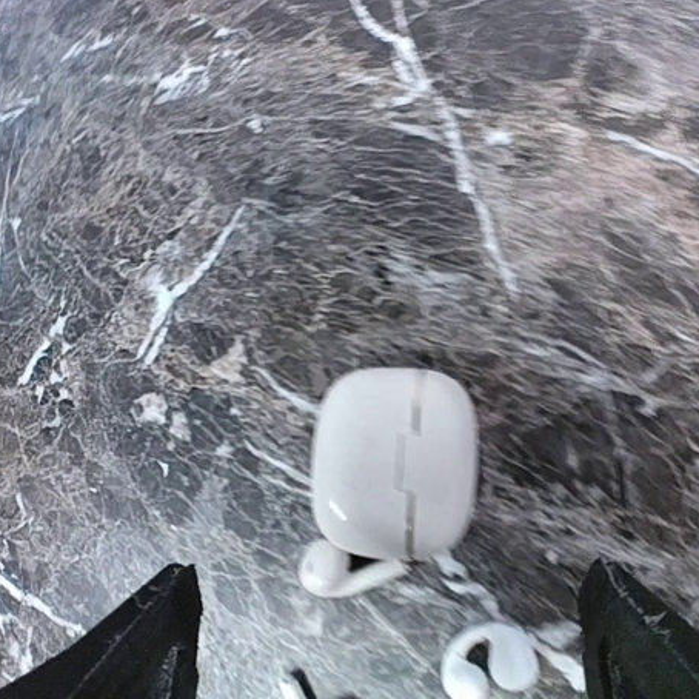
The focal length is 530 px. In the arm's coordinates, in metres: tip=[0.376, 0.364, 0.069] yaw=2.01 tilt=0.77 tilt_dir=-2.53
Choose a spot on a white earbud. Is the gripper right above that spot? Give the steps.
White earbud: at (515, 667)
Where the gripper would land: (422, 564)
Gap right in the image ≈ 0.027 m
Gap up in the image ≈ -0.029 m
Image right, in the arm's axes = (cos(yaw), sin(yaw)) = (cos(2.01), sin(2.01)) = (-0.425, 0.905)
Image up, in the arm's axes = (-sin(yaw), cos(yaw)) = (-0.905, -0.425)
Move = gap right × image right + gap up × image up = 0.027 × (-0.425, 0.905) + (-0.029) × (-0.905, -0.425) = (0.015, 0.037) m
Target = tip + move = (0.376, 0.364) + (0.015, 0.037) = (0.391, 0.401) m
Length of the move = √(0.015² + 0.037²) = 0.040 m
Lined up (within 0.02 m)? 0.040 ≥ 0.02, so no
